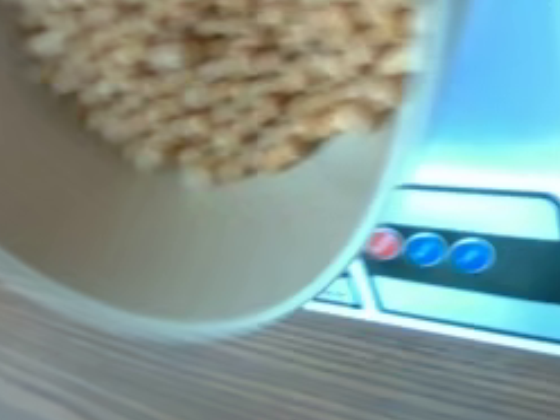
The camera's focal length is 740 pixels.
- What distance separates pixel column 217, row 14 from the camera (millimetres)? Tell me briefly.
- The depth of pixel column 217, row 14 is 157 mm.
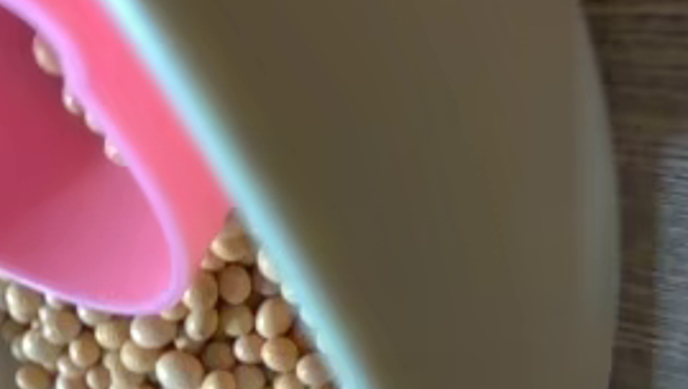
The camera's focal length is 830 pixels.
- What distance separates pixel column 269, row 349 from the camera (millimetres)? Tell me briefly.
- The depth of pixel column 269, row 349 is 138 mm.
